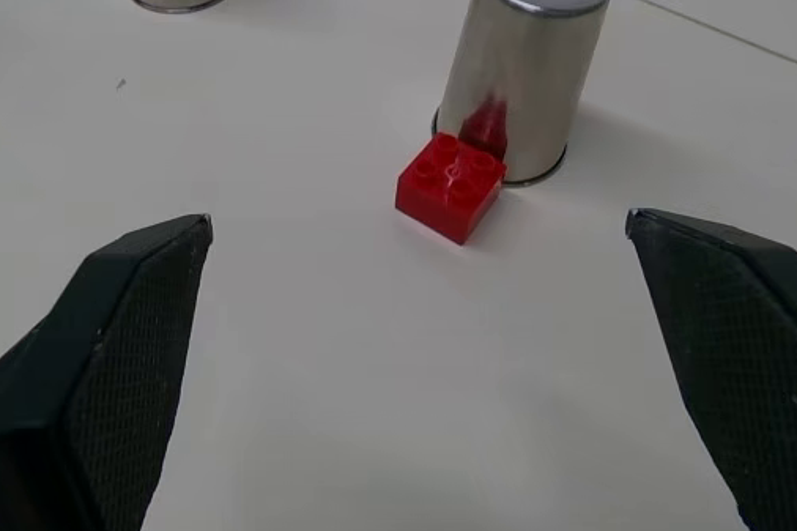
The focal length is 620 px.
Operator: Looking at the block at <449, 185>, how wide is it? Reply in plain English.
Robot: The width across the block at <449, 185> works out to 3.0 cm.
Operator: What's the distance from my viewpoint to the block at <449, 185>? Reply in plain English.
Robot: The camera sees the block at <449, 185> at a depth of 21.3 cm.
